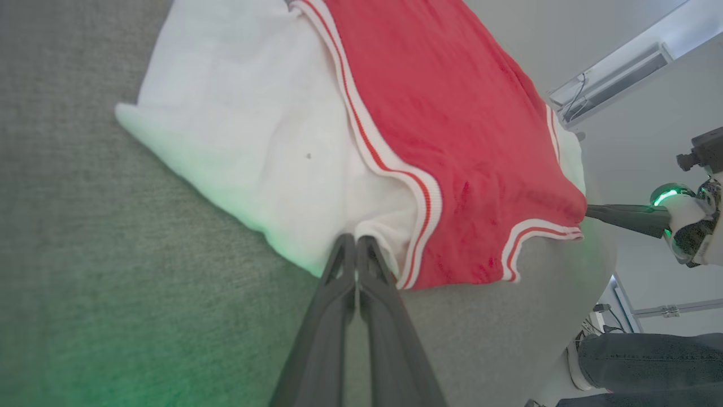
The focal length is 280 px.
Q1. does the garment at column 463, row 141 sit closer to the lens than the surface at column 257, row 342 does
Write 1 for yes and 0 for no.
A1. 0

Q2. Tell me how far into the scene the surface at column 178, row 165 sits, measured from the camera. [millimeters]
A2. 95 millimeters.

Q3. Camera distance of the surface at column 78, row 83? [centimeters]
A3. 9.0 centimeters.

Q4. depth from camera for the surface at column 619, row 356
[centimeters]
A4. 66.9 centimeters.

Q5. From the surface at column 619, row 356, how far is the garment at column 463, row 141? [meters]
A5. 0.880 meters.

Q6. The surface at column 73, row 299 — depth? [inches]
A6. 2.9 inches.

